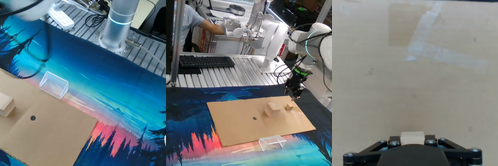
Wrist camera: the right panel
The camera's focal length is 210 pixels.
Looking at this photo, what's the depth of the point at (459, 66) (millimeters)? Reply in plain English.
The distance between the lens and the point at (459, 66) is 299 mm.

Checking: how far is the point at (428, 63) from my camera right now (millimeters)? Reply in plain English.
Relative to the camera, the point at (428, 63) sits at a depth of 296 mm.

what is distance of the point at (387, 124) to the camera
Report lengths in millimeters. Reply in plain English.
Seen from the camera, the point at (387, 124) lies at a depth of 298 mm.

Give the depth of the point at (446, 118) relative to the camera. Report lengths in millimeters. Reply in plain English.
Along the camera's viewing axis, the point at (446, 118) is 301 mm out.

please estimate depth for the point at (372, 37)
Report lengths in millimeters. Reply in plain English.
In camera coordinates, the point at (372, 37) has a depth of 294 mm.

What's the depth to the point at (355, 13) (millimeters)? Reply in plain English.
Looking through the camera, the point at (355, 13) is about 294 mm away.

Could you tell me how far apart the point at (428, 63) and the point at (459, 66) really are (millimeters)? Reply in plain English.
Measured in 3D, the distance from the point at (428, 63) to the point at (459, 66) is 44 mm.

